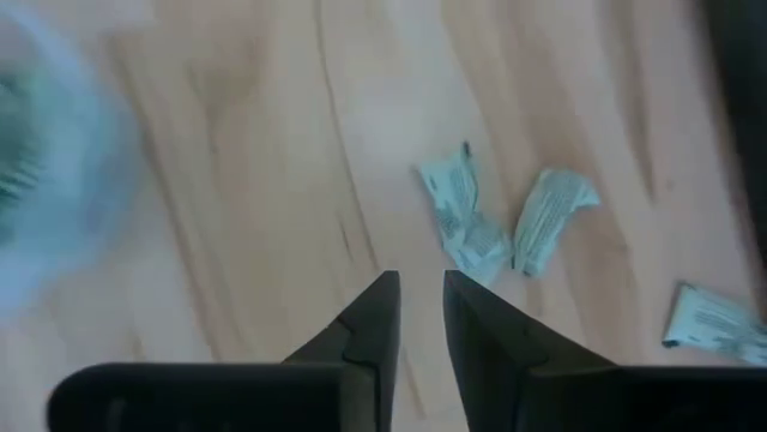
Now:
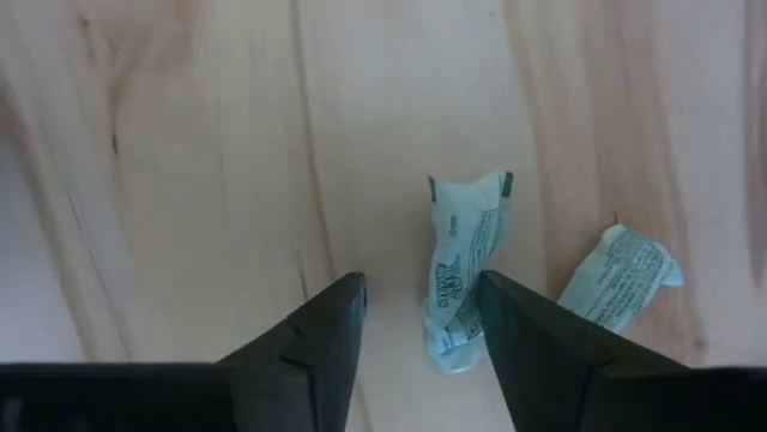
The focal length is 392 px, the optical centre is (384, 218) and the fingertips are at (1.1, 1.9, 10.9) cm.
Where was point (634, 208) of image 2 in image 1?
[556, 151]
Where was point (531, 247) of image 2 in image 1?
[493, 186]
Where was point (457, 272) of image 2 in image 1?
[450, 213]
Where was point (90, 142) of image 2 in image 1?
[197, 151]
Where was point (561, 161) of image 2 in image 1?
[501, 129]
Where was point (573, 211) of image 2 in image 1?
[515, 159]
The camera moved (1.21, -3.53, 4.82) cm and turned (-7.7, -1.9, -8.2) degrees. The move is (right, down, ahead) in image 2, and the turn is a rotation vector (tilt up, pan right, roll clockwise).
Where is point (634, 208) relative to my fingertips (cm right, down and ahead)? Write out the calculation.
Same point in image 1: (556, 151)
Lens distortion: small
Without the rotation = (556, 151) rotated by (7.7, 1.9, 8.2) degrees = (589, 122)
Parallax in y = 122 - 208 = -86 px
Pixels from centre = 122 - 218 = -96 px
Depth = (focal length × move down - pixels from centre × move ahead) / parallax = (392 × (-3.53) - (-96) × 4.82) / (-86) = (-1383.76 - (-462.72)) / (-86) = -921.04 / (-86) = 10.7 cm
Right of the camera = (x - centre x) × depth / focal length = (634 - 384) × 10.7 / 392 = 6.8 cm
Down from the camera = (y - centre y) × depth / focal length = (208 - 218) × 10.7 / 392 = -0.3 cm
From the fingertips = (right, down, depth) - fingertips = (6.8, -0.3, 10.7) - (1.1, 1.9, 10.9) = (5.7, -2.2, -0.2) cm
Would closing now pinch that exact spot? no
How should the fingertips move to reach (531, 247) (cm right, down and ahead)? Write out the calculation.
Same point in image 1: (493, 186)
Lens distortion: small
Without the rotation = (493, 186) rotated by (7.7, 1.9, 8.2) degrees = (517, 149)
Parallax in y = 149 - 247 = -98 px
Pixels from centre = 149 - 218 = -69 px
Depth = (focal length × move down - pixels from centre × move ahead) / parallax = (392 × (-3.53) - (-69) × 4.82) / (-98) = (-1383.76 - (-332.58)) / (-98) = -1051.18 / (-98) = 10.7 cm
Right of the camera = (x - centre x) × depth / focal length = (531 - 384) × 10.7 / 392 = 4.0 cm
Down from the camera = (y - centre y) × depth / focal length = (247 - 218) × 10.7 / 392 = 0.8 cm
From the fingertips = (right, down, depth) - fingertips = (4.0, 0.8, 10.7) - (1.1, 1.9, 10.9) = (2.9, -1.1, -0.2) cm
Would closing now pinch that exact spot? maybe
